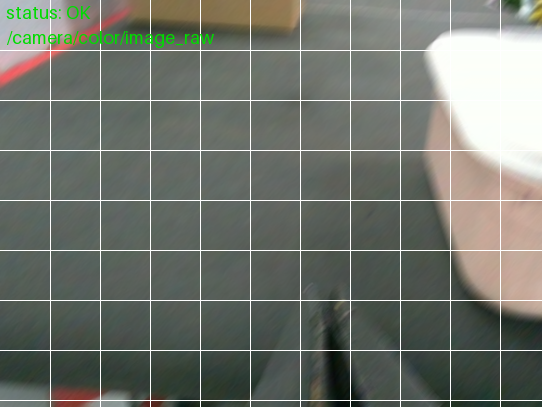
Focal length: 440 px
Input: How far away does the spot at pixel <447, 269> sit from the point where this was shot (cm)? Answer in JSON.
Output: {"answer_cm": 40.4}
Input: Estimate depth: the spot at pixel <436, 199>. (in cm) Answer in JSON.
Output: {"answer_cm": 50.2}
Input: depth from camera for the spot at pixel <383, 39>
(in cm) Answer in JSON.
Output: {"answer_cm": 115.4}
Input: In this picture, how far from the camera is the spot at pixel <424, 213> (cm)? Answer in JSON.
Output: {"answer_cm": 47.7}
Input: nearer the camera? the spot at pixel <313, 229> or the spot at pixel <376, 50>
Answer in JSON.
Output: {"answer": "spot at pixel <313, 229>"}
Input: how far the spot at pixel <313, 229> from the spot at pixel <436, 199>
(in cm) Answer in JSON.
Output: {"answer_cm": 15.7}
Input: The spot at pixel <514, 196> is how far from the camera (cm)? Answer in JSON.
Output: {"answer_cm": 28.4}
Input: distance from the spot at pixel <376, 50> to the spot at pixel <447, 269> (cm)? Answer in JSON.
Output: {"answer_cm": 78.9}
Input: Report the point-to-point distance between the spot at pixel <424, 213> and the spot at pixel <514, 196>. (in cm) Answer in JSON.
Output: {"answer_cm": 19.4}
